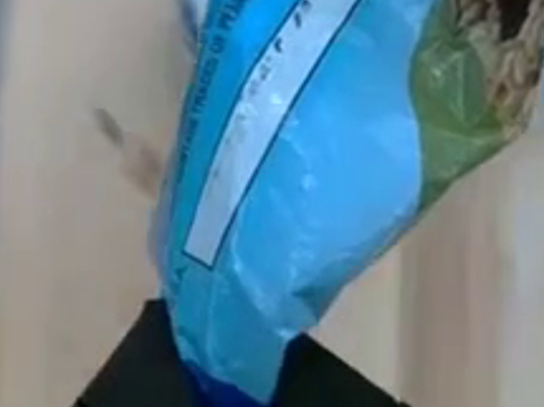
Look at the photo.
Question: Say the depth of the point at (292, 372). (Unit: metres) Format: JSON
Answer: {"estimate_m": 0.083}

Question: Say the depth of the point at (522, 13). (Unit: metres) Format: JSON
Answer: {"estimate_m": 0.083}

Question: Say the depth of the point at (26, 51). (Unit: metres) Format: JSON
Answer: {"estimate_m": 0.179}

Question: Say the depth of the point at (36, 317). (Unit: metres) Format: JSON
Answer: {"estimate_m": 0.178}

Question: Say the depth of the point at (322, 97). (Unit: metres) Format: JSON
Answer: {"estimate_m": 0.080}

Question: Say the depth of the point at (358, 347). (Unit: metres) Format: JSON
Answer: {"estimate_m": 0.198}

